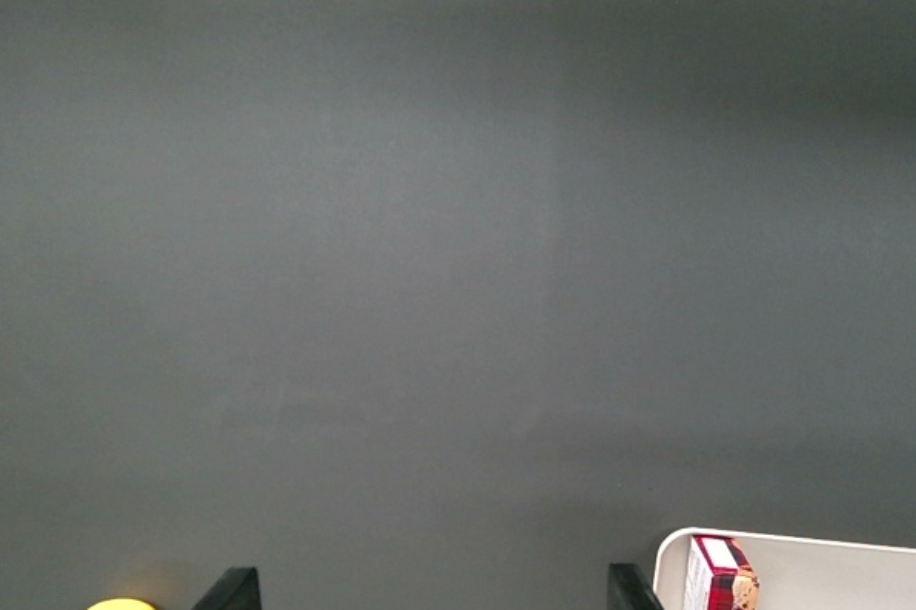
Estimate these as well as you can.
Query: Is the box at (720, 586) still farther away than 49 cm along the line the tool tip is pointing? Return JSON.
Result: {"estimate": false}
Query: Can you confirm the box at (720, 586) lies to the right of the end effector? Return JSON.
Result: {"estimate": true}
